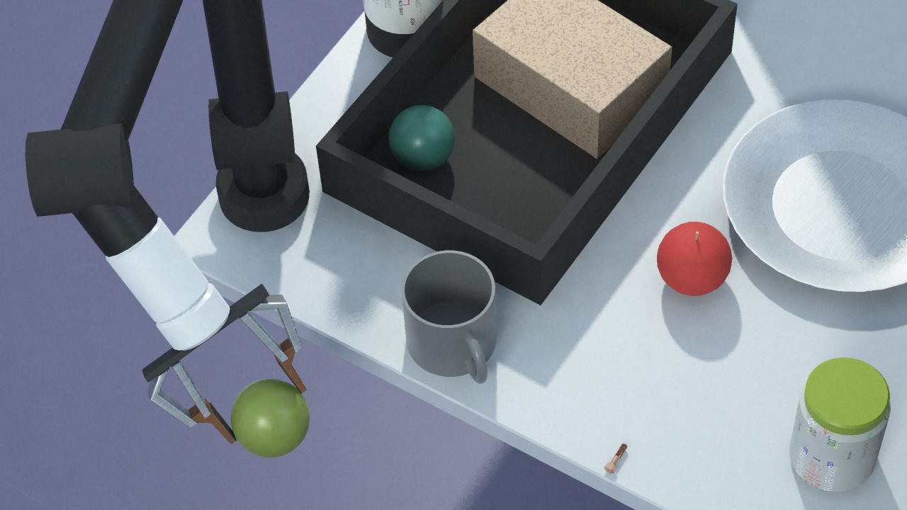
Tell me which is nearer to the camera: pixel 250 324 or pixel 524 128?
pixel 250 324

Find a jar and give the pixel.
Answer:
[840, 424]

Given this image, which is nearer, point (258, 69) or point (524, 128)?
point (258, 69)

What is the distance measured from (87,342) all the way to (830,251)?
4.027 ft

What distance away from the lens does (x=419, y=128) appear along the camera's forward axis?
6.462 feet

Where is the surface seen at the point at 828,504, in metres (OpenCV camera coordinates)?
(0.337, 0.225, 1.790)

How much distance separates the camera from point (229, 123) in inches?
74.36

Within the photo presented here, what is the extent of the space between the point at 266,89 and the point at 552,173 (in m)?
0.317

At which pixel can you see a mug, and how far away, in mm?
[450,302], 1925 mm

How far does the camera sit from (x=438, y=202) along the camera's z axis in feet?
6.255

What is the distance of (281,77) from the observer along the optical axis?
10.031 feet

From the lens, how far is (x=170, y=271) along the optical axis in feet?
5.353

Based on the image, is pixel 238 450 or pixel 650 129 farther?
pixel 238 450

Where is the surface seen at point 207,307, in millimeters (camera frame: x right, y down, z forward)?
(-204, 44, 1650)

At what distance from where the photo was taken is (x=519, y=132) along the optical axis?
2.044 m

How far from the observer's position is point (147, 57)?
64.53 inches

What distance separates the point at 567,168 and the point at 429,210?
0.580 ft

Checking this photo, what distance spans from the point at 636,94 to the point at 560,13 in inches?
4.66

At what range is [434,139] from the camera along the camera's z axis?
1.972 metres
